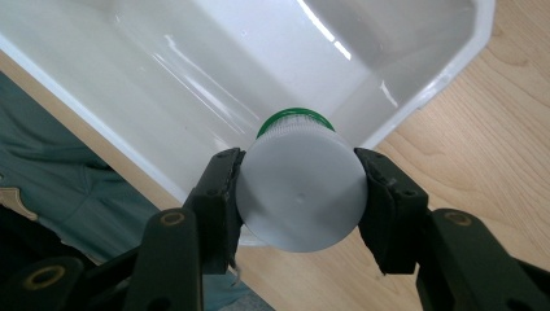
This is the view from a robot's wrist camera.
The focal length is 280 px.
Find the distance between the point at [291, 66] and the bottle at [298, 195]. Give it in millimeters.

195 millimeters

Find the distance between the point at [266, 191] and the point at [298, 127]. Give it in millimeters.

21 millimeters

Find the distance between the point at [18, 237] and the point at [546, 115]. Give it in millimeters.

623 millimeters

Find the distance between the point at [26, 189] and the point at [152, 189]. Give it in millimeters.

248 millimeters

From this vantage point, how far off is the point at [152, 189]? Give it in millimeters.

312 millimeters

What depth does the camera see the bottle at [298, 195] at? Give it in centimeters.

8.5 centimeters

